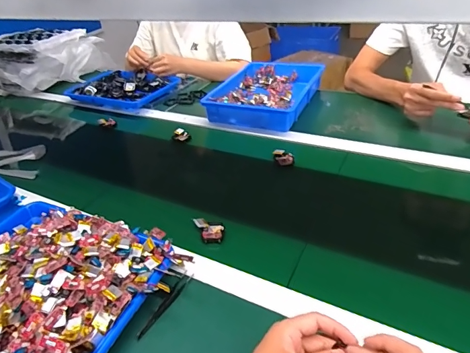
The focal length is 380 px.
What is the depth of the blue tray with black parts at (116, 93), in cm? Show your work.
Opposite edges: (65, 94), (180, 78)
Real size across the line of sight ≈ 39.3 cm
Size in pixels = √((180 − 65)² + (94 − 78)²) = 116 px
Depth = focal length × real size / size in pixels = 380 × 39.3 / 116 = 128.7 cm
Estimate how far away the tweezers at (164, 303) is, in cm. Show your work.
Opposite edges: (186, 274), (139, 340)
Real size across the line of sight ≈ 11.2 cm
Size in pixels = √((186 − 139)² + (340 − 274)²) = 81 px
Depth = focal length × real size / size in pixels = 380 × 11.2 / 81 = 52.5 cm
